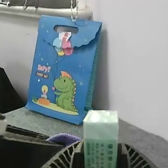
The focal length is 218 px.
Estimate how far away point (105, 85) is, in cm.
59.9
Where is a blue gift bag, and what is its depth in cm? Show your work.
Position in the image: (65, 70)
Edges: (56, 118), (71, 19)
Size in pixels = √((71 - 56)² + (118 - 19)²) = 100 px
Real size ≈ 25.9 cm
Depth = focal length · real size / size in pixels = 218 · 25.9 / 100 = 56.5 cm
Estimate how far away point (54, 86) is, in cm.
58.4
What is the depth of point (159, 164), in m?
0.438
